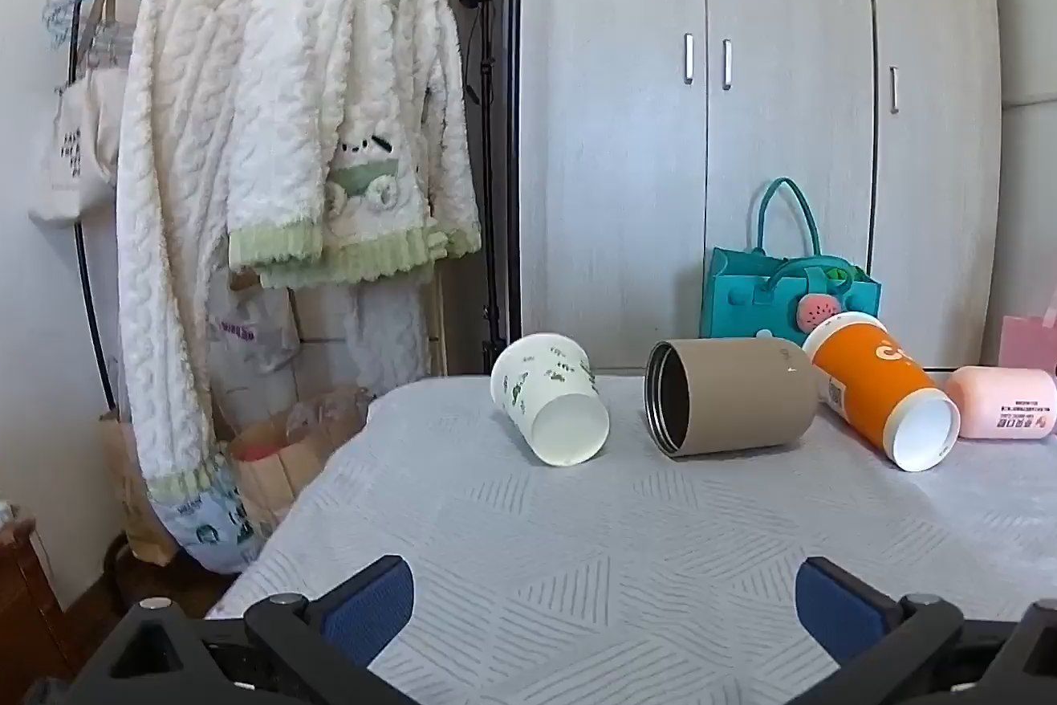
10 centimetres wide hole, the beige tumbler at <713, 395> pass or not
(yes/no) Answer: Yes
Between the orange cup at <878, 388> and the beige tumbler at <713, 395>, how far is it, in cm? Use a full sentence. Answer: Measured in 3D, the distance from the beige tumbler at <713, 395> to the orange cup at <878, 388> is 13.1 centimetres.
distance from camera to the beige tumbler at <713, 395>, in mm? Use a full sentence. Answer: Along the camera's viewing axis, the beige tumbler at <713, 395> is 361 millimetres out.
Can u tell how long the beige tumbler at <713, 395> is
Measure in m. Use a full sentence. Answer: The longest side of the beige tumbler at <713, 395> is approximately 0.120 metres.
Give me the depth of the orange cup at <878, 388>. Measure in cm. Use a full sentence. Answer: The orange cup at <878, 388> appears at a camera distance of 38.9 centimetres.
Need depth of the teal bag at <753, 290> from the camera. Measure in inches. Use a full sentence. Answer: The distance from the camera to the teal bag at <753, 290> is 35.6 inches.
